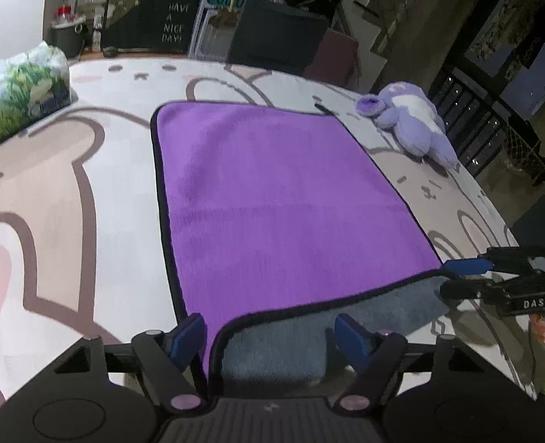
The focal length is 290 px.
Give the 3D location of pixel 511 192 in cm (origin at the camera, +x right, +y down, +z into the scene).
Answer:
(197.7, -30.9, 175.5)

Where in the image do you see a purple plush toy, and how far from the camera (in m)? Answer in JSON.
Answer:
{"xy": [413, 122], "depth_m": 0.459}

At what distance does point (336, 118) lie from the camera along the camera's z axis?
449 mm

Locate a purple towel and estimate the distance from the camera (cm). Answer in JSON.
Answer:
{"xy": [279, 203], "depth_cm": 26.4}

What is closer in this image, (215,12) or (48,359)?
(48,359)

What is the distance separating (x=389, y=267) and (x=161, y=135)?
0.877ft

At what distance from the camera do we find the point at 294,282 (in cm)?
21.4

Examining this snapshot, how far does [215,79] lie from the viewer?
1.358 ft

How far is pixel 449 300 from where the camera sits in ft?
0.833

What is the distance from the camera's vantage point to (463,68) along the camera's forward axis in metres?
2.141

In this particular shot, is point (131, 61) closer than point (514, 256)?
No

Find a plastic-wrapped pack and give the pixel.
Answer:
[10, 95]

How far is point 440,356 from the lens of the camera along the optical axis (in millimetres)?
72

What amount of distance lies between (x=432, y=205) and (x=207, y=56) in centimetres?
189.1

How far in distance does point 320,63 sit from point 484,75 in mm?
1795

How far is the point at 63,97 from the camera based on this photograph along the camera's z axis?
25.5cm

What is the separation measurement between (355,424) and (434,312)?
0.790 feet

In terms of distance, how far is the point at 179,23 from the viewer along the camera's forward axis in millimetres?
1514

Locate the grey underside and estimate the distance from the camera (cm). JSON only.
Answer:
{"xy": [309, 329], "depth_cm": 17.8}

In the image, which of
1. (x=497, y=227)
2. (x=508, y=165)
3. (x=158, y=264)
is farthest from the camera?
(x=508, y=165)

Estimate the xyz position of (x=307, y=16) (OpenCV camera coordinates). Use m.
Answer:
(0.144, -0.855, 0.958)
